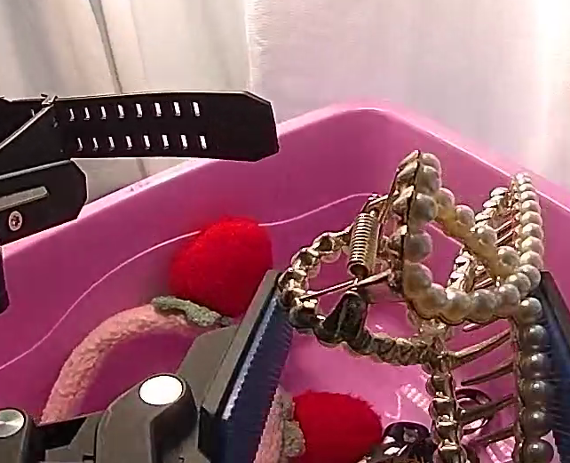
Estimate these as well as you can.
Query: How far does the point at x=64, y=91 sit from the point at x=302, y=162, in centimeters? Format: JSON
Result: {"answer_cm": 30.2}
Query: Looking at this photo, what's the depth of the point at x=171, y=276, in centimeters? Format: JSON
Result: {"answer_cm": 33.1}
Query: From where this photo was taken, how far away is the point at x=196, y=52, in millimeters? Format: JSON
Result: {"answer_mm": 551}
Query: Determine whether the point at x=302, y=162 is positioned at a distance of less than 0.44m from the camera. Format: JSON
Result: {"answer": true}
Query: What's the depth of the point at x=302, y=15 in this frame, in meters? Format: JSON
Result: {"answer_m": 0.313}
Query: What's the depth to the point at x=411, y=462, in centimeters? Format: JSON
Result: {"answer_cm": 30.7}
